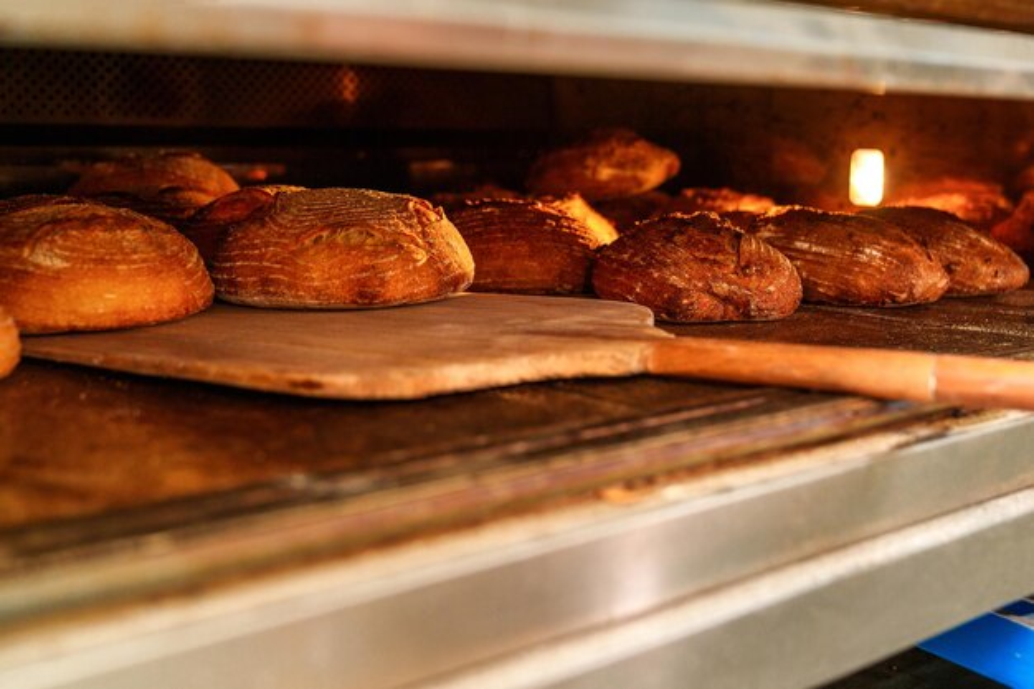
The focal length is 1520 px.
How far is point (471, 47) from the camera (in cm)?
108.1
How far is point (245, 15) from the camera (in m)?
1.000
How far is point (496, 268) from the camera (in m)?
1.607
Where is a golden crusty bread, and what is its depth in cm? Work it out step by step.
Position in the image: (341, 251)
Opposite edges: (215, 255), (469, 251)
Size in the image = √((469 − 215)² + (255 − 251)²) = 254 px
Physical size ≈ 24.0 cm
Depth = focal length × physical size / size in the image = 1520 × 24.0 / 254 = 143.6 cm
